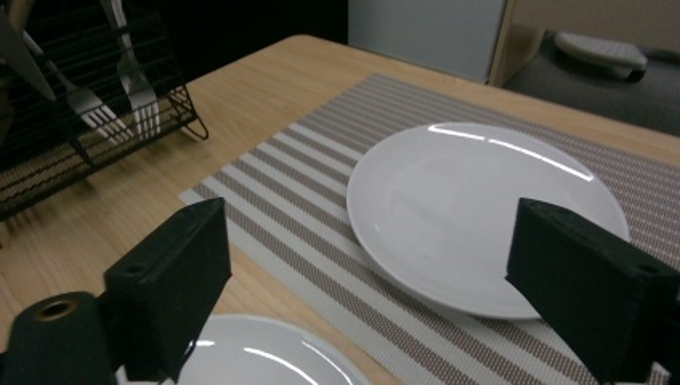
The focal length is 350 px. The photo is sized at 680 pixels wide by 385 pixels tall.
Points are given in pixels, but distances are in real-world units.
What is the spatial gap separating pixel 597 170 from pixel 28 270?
0.480 m

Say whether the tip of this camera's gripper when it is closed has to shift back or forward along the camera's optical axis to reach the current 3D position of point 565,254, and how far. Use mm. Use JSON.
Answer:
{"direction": "back", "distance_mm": 38}

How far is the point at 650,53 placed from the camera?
1658 mm

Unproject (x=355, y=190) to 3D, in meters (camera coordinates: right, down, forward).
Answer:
(0.013, -0.002, 0.284)

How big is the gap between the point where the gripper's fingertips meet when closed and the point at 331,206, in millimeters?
184

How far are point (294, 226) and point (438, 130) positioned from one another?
6.64 inches

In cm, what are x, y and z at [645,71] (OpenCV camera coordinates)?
(140.1, -55.2, 158.2)

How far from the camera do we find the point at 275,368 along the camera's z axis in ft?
0.637

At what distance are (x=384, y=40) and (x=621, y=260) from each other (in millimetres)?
1782

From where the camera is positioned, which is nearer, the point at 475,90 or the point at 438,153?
the point at 438,153

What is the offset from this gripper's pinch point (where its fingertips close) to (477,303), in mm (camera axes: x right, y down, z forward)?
(74, 60, 96)

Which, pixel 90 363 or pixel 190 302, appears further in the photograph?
pixel 190 302

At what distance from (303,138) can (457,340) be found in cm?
24.2

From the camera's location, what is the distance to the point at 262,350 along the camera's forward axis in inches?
7.78

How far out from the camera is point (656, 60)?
5.390 feet

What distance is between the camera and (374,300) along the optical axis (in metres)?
0.231

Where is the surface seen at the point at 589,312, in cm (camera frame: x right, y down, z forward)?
(5.0, 2.4, 6.9)

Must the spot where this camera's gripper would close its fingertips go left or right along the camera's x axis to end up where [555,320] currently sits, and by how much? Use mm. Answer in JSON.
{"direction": "right", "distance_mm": 40}

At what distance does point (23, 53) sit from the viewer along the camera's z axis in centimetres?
23.2

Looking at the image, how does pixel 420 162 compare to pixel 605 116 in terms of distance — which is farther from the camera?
pixel 605 116

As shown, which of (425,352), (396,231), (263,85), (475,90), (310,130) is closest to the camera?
(425,352)

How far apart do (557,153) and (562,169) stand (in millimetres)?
17

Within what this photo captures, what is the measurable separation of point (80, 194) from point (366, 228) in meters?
0.274

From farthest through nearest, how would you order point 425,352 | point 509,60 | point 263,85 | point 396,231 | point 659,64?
point 659,64
point 509,60
point 263,85
point 396,231
point 425,352

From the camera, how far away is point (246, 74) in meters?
0.491

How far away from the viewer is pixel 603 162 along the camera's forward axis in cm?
31.6

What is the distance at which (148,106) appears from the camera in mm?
338
